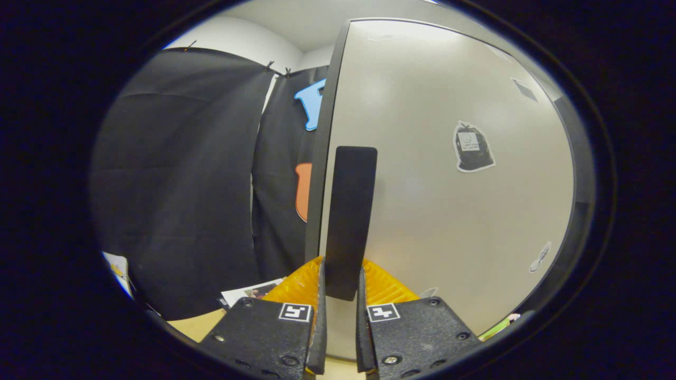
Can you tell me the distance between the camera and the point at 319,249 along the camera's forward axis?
0.544 ft

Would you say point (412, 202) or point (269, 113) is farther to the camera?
point (269, 113)

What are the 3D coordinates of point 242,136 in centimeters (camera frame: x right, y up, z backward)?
(-42.1, 28.3, -61.5)

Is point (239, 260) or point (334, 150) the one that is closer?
point (334, 150)

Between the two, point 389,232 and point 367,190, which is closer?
point 367,190

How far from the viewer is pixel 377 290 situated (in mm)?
86

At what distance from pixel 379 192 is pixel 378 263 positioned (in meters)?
0.078

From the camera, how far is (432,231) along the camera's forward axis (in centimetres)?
12.9

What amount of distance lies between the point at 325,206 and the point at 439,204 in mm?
105

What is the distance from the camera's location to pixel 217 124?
21.01 inches

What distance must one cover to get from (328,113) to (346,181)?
10.0 centimetres

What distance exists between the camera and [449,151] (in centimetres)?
12.0

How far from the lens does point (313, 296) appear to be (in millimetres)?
81

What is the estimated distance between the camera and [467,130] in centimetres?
11.0

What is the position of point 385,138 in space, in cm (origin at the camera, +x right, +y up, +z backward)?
(4.1, 5.7, -14.1)

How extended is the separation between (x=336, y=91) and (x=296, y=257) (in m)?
0.712

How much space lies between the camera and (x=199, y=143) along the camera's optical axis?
0.515m
